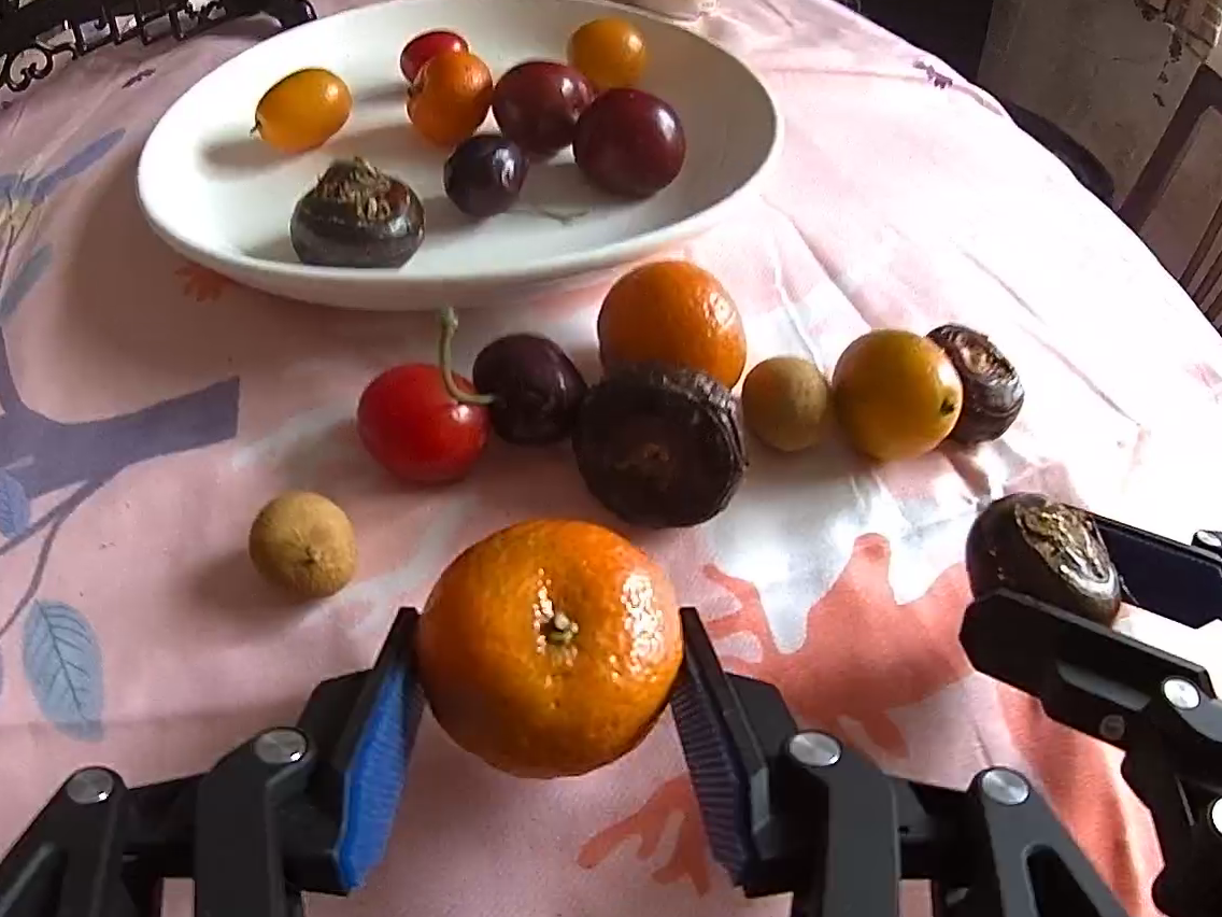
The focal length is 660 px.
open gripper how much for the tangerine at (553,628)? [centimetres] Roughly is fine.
4
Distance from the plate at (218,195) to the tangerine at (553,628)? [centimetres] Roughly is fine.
22
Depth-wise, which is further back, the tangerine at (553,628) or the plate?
plate
